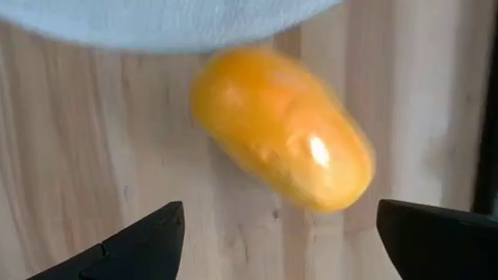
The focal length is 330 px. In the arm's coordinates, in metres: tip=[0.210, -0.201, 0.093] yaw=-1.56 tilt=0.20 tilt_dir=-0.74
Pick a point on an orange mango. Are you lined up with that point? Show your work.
Orange mango: pixel (282, 127)
Going straight down, the gripper lands at: (258, 173)
Error right in the picture: about 0.010 m
Error up in the picture: about 0.024 m
Picture right, in the arm's axes = (cos(yaw), sin(yaw)) = (cos(-1.56), sin(-1.56)) = (0.011, -1.000)
Picture up, in the arm's axes = (-sin(yaw), cos(yaw)) = (1.000, 0.011)
Move = error right * picture right + error up * picture up = 0.010 * (0.011, -1.000) + 0.024 * (1.000, 0.011) = (0.024, -0.010) m
Goal = tip + move = (0.210, -0.201) + (0.024, -0.010) = (0.234, -0.211) m
Length of the move = sqrt(0.024^2 + (-0.010)^2) = 0.026 m
Lined up (within 0.02 m)? 0.026 >= 0.02, so no
